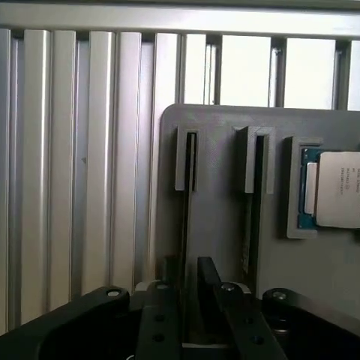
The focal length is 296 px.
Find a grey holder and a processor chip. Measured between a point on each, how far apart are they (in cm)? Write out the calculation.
Grey holder: pixel (223, 150), depth ≈ 17.9 cm
Processor chip: pixel (347, 187), depth ≈ 16.3 cm
Difference across the image ≈ 7.0 cm
Depth difference = 17.9 - 16.3 = 1.6 cm
Straight-line distance = √(difference across the image² + depth difference²) = √(7.0² + 1.6²) = 7.2 cm
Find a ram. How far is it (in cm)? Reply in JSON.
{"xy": [186, 218], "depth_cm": 17.2}
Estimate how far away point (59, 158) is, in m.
0.187
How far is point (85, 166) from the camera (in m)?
0.189
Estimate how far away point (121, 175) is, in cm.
18.7
